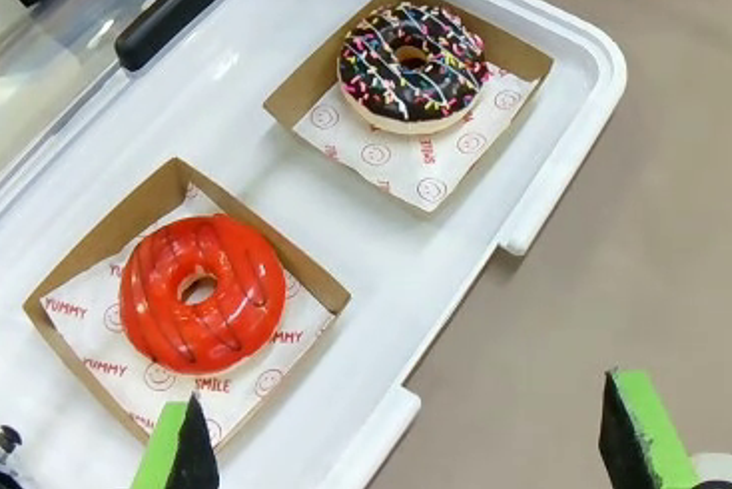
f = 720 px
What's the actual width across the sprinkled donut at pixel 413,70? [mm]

89

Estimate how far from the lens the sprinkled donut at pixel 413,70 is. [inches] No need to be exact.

17

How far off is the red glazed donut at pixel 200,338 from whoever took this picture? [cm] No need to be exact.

36

